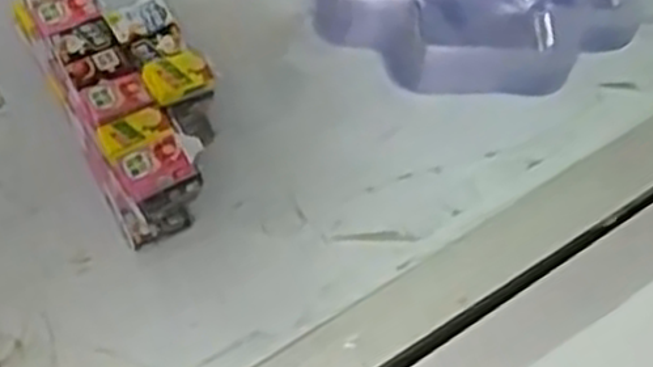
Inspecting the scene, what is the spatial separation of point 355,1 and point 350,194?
0.085 m

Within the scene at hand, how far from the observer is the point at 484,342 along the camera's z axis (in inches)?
14.48

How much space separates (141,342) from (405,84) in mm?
156

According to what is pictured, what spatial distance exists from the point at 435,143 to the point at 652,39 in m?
0.117

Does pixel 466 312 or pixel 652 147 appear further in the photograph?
pixel 652 147

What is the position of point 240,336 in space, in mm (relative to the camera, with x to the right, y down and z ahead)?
(-33, 58, 367)

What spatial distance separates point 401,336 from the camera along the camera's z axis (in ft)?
1.208

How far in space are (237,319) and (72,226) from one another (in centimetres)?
7.8

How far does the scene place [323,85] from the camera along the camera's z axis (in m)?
0.428

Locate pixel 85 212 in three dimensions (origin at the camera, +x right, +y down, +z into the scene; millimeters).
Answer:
(-98, 12, 389)

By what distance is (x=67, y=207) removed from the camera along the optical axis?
0.390 metres

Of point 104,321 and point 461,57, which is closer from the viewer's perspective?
point 104,321

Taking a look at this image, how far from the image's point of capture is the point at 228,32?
44.2cm

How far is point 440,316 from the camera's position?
0.373m

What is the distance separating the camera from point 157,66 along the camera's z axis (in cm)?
37.9

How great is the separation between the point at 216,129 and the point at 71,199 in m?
0.067

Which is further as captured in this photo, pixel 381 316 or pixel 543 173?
pixel 543 173

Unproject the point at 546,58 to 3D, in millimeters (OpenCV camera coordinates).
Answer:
(90, -51, 401)

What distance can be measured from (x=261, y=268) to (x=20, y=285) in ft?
0.309

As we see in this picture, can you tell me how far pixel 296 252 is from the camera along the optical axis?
385 millimetres

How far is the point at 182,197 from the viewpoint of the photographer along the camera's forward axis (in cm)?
36.8
